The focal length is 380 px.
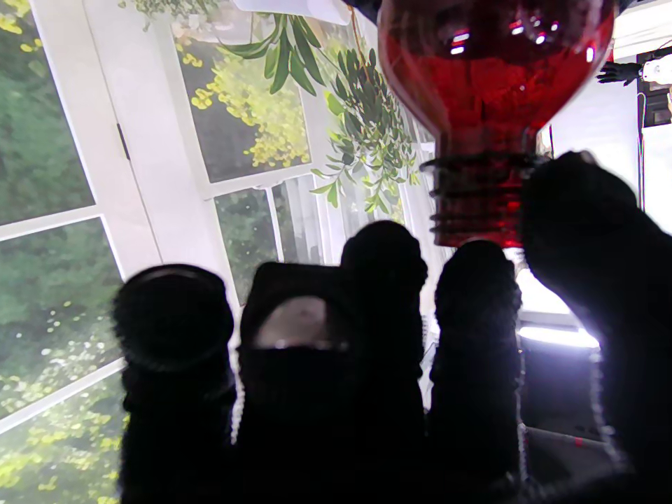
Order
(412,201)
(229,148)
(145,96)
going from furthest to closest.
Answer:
(412,201), (229,148), (145,96)

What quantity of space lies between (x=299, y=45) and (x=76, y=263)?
1.489 feet

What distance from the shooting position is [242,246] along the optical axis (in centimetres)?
55.8

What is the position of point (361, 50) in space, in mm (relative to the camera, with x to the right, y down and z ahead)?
(52, -409, 772)

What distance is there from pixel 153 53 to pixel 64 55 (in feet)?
0.30

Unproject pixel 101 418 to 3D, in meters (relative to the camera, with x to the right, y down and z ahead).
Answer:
(-0.260, 0.185, 0.427)

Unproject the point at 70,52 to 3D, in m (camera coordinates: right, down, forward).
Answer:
(-0.261, -0.197, 0.375)

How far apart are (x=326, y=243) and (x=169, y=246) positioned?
11.47 inches

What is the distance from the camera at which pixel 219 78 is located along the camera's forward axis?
0.50 meters

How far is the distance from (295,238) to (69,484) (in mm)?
415

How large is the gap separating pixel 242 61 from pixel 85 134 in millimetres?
235

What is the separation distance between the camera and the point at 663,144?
8.786 feet

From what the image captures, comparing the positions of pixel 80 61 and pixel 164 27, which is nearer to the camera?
pixel 80 61

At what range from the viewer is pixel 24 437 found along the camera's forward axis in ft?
1.23

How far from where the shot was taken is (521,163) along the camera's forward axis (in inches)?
3.78

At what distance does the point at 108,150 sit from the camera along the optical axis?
1.342 feet

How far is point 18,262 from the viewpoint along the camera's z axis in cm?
35.6

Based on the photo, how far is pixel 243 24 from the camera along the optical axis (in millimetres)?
525

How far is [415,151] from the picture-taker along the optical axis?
0.97 meters

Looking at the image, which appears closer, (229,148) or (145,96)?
(145,96)

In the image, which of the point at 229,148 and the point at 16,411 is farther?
the point at 229,148

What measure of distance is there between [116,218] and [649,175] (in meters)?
3.52

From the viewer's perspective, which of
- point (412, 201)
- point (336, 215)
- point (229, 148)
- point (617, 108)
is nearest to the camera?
point (229, 148)
